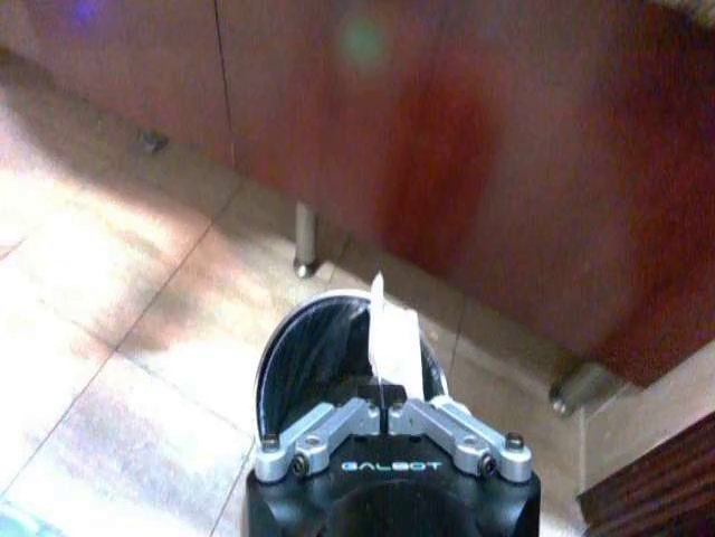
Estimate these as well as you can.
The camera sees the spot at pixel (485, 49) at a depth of 40.9 centimetres.
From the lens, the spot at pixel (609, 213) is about 45.6 centimetres away.
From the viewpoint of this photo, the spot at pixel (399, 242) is 61.1 centimetres away.
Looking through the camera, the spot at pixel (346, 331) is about 51.2 centimetres away.
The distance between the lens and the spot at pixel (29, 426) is 59.4 centimetres.
